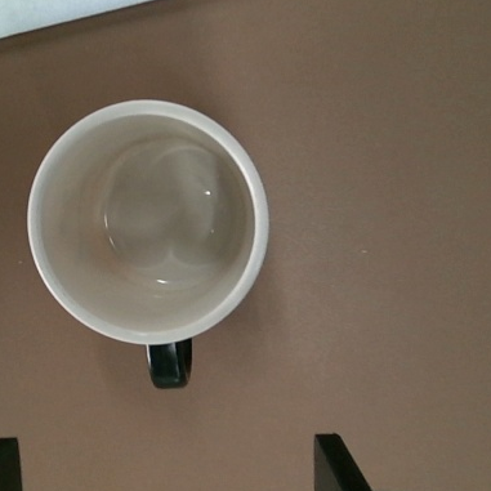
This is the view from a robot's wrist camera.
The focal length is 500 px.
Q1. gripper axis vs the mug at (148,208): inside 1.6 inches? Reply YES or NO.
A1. NO

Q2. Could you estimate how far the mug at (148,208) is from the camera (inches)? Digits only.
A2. 11.2

